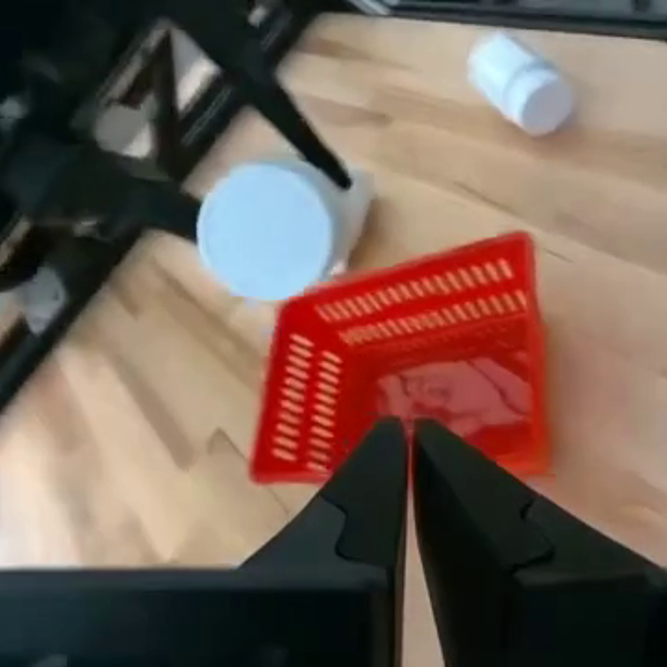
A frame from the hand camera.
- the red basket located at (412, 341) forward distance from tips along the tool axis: 24 cm
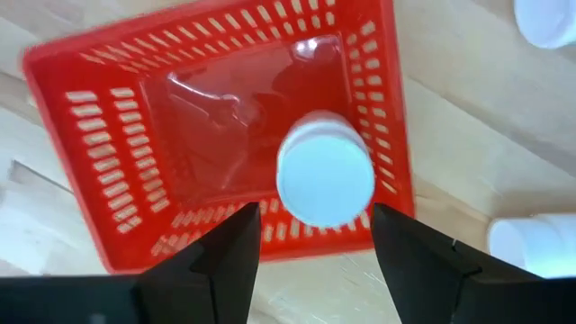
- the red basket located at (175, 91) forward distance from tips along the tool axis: 8 cm
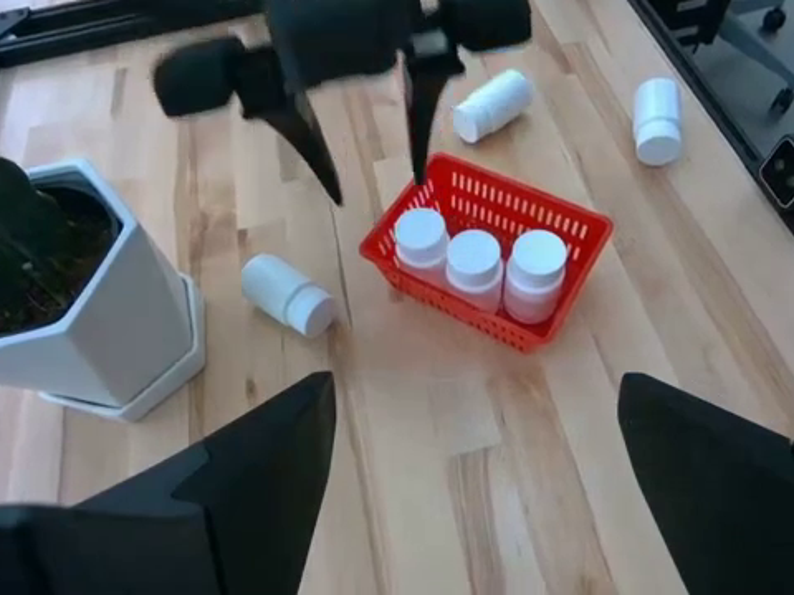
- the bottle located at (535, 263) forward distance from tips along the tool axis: 24 cm
